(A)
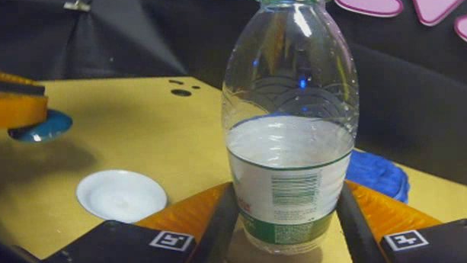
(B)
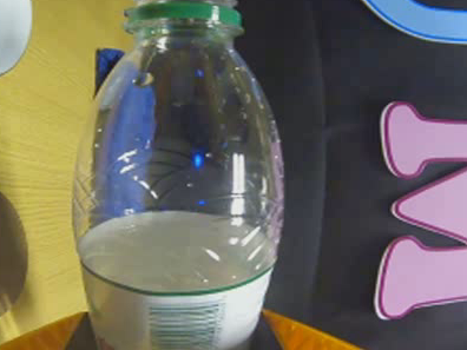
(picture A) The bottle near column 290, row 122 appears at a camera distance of 3.5 inches.
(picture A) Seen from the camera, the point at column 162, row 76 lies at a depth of 27.9 inches.
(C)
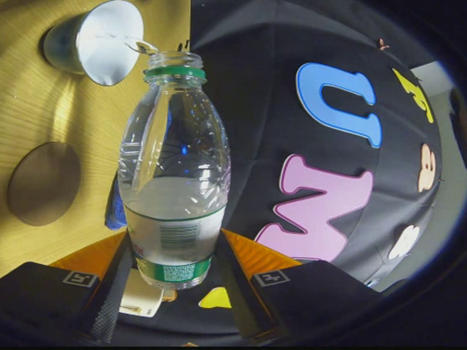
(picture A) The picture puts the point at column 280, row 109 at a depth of 3.5 inches.
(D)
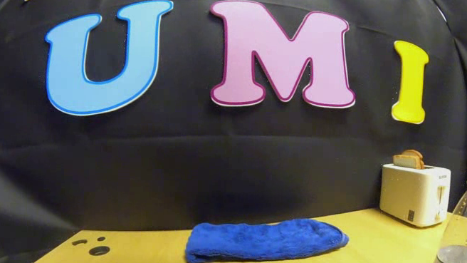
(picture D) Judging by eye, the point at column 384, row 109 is 21.3 inches from the camera.
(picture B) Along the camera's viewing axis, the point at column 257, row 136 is 3.9 inches out.
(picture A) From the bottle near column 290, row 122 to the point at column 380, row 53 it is 15.1 inches.
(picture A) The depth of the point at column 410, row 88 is 13.0 inches.
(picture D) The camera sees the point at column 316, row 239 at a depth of 15.8 inches.
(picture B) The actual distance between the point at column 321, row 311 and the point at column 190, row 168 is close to 18.1 inches.
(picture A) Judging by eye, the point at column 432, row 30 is 9.7 inches from the camera.
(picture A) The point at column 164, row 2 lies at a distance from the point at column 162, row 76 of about 10.7 inches.
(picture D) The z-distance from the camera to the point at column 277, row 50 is 19.7 inches.
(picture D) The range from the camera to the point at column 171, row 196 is 20.4 inches.
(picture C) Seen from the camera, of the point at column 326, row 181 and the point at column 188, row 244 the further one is the point at column 326, row 181.
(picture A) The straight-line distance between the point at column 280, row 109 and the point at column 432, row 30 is 15.9 inches.
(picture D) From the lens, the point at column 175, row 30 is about 18.5 inches away.
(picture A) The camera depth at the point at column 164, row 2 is 21.6 inches.
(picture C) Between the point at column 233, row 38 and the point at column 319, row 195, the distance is 24.0 inches.
